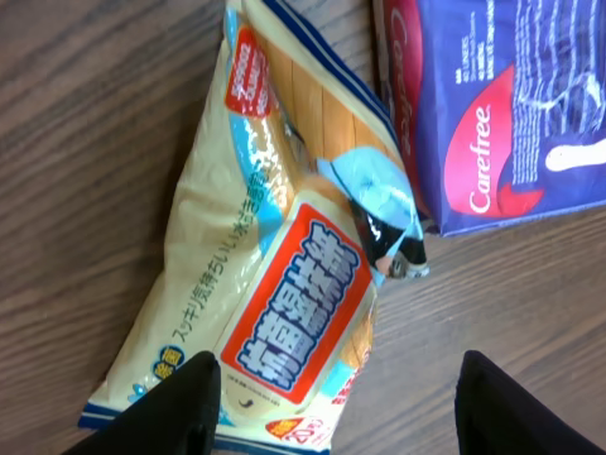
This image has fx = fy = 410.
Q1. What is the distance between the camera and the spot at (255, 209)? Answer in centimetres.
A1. 17 centimetres.

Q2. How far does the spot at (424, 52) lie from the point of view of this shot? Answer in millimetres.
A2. 136 millimetres.

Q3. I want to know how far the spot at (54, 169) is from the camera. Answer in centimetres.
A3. 19 centimetres.

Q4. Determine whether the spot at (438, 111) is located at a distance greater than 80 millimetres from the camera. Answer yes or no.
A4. Yes.

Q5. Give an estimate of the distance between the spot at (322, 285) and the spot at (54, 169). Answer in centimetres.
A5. 13 centimetres.

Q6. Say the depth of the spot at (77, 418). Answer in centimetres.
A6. 24 centimetres.

